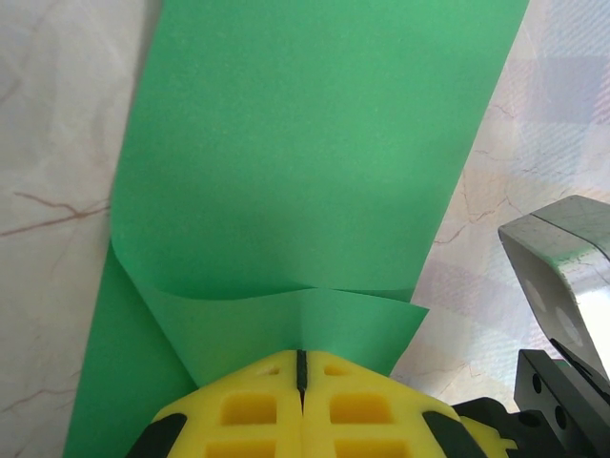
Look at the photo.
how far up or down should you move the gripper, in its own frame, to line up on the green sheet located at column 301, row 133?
Move the gripper 5.7 cm up.

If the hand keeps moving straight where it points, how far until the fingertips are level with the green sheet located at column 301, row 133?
0.9 cm more.

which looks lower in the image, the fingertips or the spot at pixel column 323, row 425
In the image, the spot at pixel column 323, row 425 appears lower than the fingertips.

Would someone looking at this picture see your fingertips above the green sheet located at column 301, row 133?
No.

